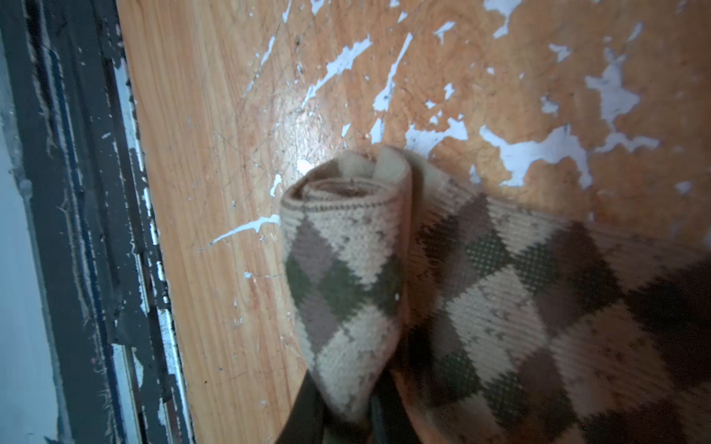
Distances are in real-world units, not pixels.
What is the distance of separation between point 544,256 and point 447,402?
60mm

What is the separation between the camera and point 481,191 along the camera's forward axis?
3.48 inches

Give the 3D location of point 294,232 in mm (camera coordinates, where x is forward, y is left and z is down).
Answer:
(65, 14, 4)

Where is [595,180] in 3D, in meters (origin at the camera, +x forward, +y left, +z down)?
(0.082, -0.081, -0.011)

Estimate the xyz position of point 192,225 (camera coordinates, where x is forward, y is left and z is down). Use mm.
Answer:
(135, 84, 5)

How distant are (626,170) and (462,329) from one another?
71 mm

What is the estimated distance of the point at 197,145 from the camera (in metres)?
0.132

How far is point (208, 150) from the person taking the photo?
130mm

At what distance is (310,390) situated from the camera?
6.9cm

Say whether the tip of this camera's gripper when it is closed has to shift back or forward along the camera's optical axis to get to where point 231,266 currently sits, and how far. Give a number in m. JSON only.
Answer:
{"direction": "forward", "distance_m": 0.034}

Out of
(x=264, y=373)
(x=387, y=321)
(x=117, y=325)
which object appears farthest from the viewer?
(x=117, y=325)

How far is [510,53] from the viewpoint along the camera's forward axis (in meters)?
0.087

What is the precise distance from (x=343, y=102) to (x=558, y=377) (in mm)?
121

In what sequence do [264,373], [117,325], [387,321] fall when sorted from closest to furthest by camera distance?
1. [387,321]
2. [264,373]
3. [117,325]

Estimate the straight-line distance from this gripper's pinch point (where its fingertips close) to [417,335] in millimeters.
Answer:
29

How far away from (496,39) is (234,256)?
0.462 feet

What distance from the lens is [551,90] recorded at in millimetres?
84

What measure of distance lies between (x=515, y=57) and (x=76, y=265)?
0.270m

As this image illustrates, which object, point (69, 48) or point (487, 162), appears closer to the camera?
point (487, 162)

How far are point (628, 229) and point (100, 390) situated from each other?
11.47 inches

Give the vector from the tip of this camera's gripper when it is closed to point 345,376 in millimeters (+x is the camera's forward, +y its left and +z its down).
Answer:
(-31, 0, -12)

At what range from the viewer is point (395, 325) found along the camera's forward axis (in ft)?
0.219

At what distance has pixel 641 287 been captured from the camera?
0.075 meters

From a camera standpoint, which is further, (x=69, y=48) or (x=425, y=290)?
(x=69, y=48)

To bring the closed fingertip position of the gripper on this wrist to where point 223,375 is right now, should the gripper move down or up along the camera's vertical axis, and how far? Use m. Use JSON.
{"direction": "down", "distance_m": 0.030}

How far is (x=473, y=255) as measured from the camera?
86mm
